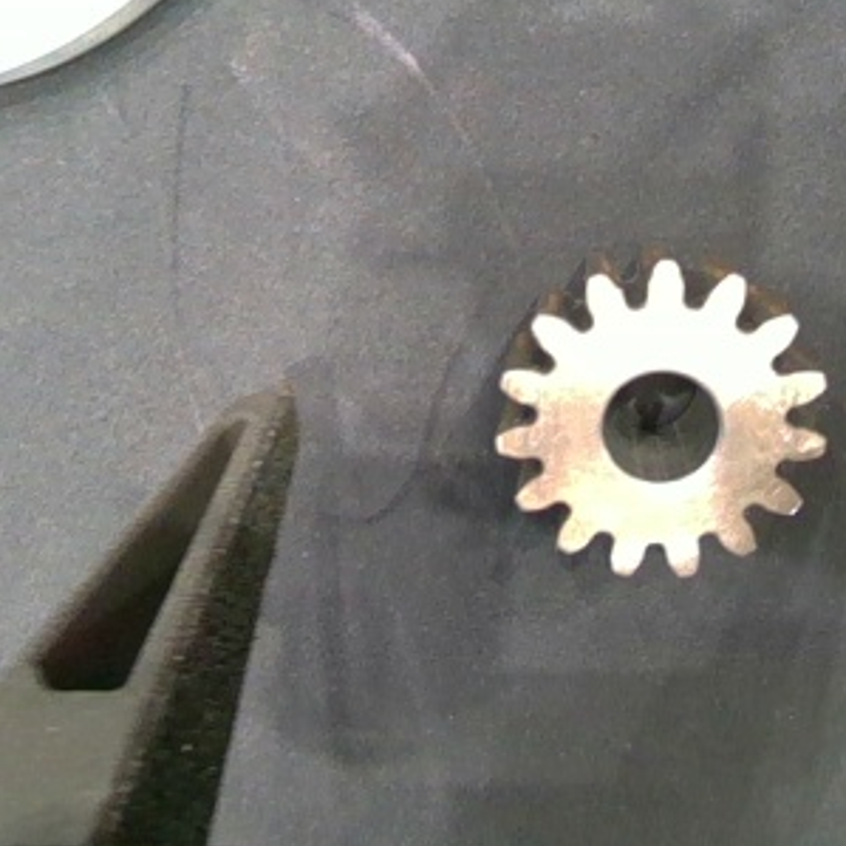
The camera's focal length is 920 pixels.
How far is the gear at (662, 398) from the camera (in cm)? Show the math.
Physical size ≈ 3.5 cm
Opposite edges: (656, 543), (669, 260)
Size in the image = √((669 − 656)² + (543 − 260)²) = 283 px
Depth = focal length × physical size / size in the image = 920 × 3.5 / 283 = 11.4 cm
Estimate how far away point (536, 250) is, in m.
0.136
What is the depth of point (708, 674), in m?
0.158
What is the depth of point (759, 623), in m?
0.154
